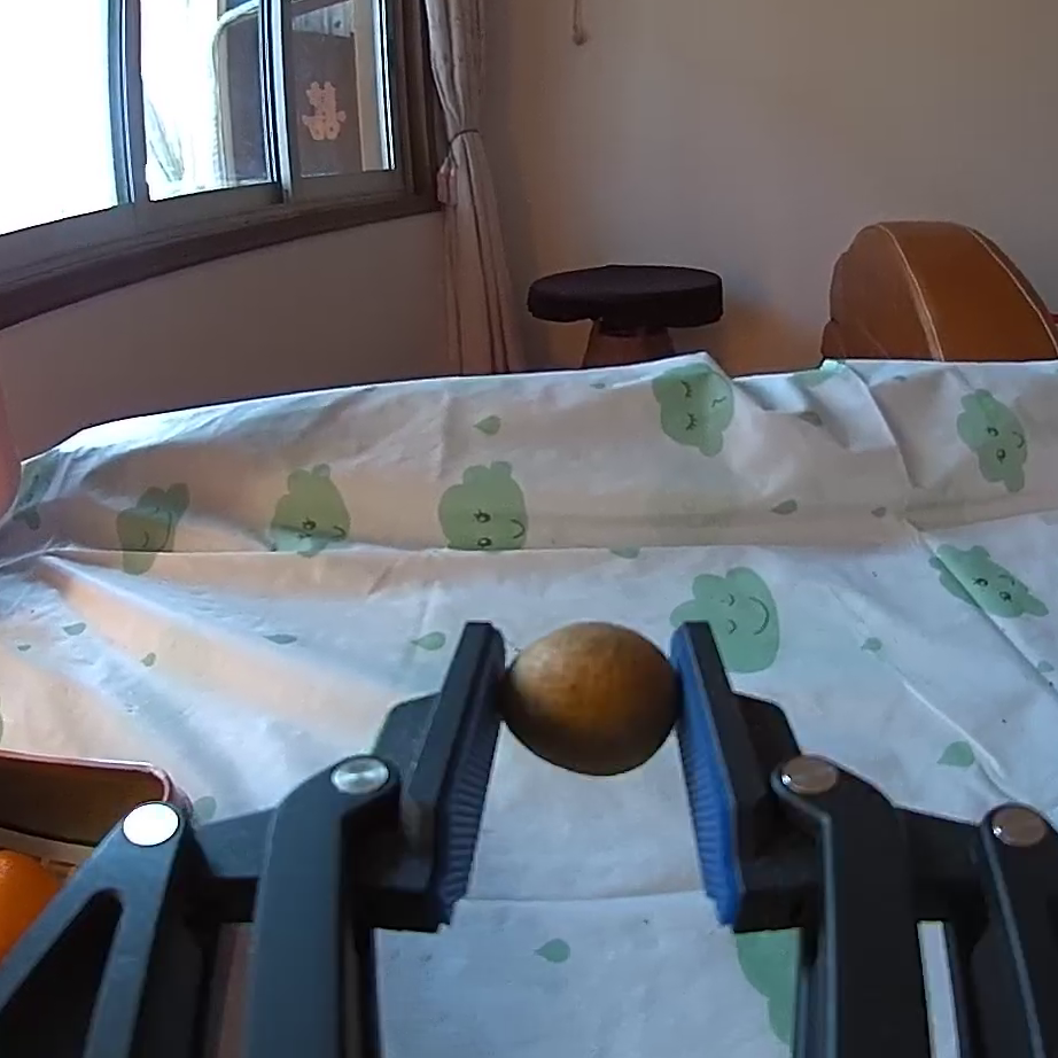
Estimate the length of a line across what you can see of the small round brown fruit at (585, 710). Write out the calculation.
True size: about 2.4 cm
Edges: (559, 767), (624, 627)
Apparent size = sqrt((624 - 559)^2 + (767 - 627)^2) = 154 px
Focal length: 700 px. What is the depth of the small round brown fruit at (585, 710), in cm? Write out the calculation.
Depth = focal length * true size / apparent size = 700 * 2.4 / 154 = 10.9 cm
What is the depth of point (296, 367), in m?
1.612
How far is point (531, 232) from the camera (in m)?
2.462
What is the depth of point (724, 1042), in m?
0.120
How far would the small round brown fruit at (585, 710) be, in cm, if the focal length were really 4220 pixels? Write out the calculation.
Depth = focal length * true size / apparent size = 4220 * 2.4 / 154 = 65.8 cm
